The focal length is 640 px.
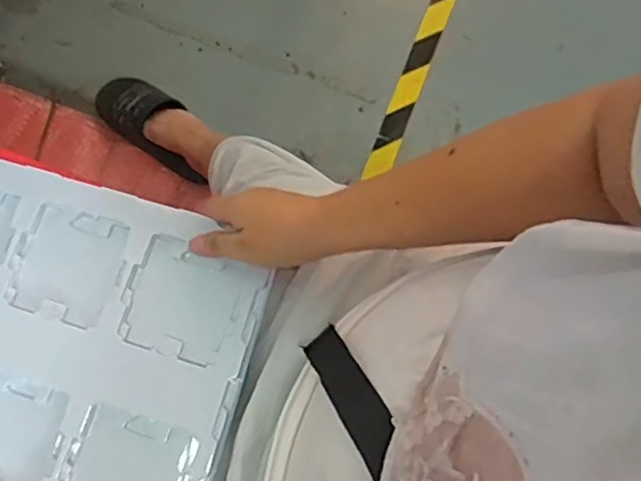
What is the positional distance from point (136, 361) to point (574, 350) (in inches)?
14.28

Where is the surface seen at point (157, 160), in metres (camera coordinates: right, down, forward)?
(-0.285, -0.139, 1.083)

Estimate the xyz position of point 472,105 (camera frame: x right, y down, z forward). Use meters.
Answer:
(0.278, -0.252, 1.224)

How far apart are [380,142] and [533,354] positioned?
3.122 feet

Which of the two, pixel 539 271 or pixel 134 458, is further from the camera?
pixel 134 458

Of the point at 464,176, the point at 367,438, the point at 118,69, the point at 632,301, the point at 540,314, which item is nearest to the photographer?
the point at 632,301

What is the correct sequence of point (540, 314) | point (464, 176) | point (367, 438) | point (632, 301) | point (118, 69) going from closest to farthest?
point (632, 301) < point (540, 314) < point (367, 438) < point (464, 176) < point (118, 69)

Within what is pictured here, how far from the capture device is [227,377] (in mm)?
493

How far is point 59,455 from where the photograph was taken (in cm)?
47.2

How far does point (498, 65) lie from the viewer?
1.265 meters

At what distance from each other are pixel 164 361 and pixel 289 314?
0.105 meters

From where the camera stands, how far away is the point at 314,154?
113.6 cm

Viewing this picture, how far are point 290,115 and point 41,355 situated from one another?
74.8 cm

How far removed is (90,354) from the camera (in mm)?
487

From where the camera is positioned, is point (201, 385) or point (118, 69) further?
point (118, 69)

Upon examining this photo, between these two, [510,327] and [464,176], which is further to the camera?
[464,176]

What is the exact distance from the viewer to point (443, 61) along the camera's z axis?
4.071 feet

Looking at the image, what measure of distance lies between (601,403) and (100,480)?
1.299 ft

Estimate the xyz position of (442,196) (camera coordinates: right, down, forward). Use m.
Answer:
(0.073, -0.027, 0.406)

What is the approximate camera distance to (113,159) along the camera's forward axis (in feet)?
3.517

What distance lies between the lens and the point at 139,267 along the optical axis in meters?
0.509

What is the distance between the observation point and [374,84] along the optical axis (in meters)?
1.184

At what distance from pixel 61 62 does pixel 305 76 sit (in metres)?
0.447
